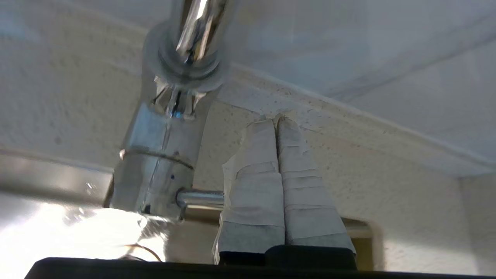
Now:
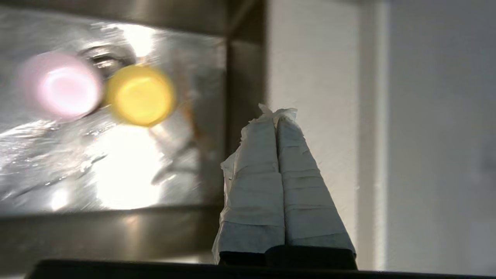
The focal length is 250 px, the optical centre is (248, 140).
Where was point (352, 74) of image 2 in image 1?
out of view
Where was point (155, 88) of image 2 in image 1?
out of view
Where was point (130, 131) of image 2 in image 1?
out of view
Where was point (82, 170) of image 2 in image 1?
out of view
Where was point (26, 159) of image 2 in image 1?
out of view
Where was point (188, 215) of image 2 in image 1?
out of view
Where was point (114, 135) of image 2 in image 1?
out of view
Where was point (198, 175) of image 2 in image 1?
out of view
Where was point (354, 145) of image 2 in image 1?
out of view
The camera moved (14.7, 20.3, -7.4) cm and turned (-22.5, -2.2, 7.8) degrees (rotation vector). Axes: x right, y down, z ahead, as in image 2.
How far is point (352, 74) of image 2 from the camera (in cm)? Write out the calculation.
Match in image 1: out of view, so can't triangulate
Depth: about 41.0 cm
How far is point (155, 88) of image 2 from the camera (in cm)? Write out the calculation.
Match in image 1: out of view, so can't triangulate
Depth: about 50.6 cm
